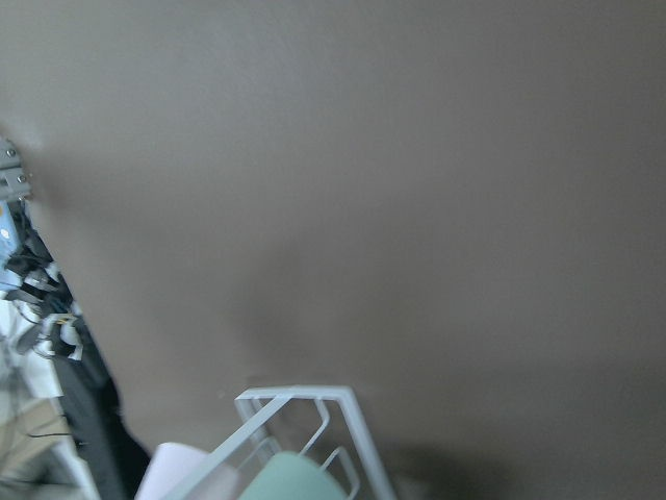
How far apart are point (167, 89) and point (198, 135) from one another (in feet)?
0.167

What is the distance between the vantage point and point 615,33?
22.9 centimetres

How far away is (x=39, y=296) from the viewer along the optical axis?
0.661 metres

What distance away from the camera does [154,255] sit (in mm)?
473

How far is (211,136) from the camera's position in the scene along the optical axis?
0.391m

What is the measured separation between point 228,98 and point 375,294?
187 mm

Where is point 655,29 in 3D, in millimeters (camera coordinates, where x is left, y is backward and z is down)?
(-148, -221, -103)

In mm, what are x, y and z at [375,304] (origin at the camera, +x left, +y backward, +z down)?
(-29, -343, 37)

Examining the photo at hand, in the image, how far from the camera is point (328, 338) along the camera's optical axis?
375 mm

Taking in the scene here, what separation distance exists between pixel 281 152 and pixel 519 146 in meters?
0.168

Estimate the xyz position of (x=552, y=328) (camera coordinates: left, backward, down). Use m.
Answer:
(-0.125, -0.277, 0.043)

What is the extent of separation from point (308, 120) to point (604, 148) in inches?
7.25

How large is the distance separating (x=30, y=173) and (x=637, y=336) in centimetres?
62.0

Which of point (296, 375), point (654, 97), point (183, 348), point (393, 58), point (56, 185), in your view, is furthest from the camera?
point (56, 185)

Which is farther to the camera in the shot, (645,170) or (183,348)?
(183,348)

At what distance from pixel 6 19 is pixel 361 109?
1.521ft

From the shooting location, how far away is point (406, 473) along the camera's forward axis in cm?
36.3

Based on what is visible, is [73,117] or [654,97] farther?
[73,117]

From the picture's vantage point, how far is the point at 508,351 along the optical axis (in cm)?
29.5

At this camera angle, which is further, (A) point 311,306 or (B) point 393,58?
(A) point 311,306

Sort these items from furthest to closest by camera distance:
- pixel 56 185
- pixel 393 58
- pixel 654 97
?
pixel 56 185 > pixel 393 58 > pixel 654 97

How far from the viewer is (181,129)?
40.9 cm

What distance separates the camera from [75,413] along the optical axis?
24.80 inches
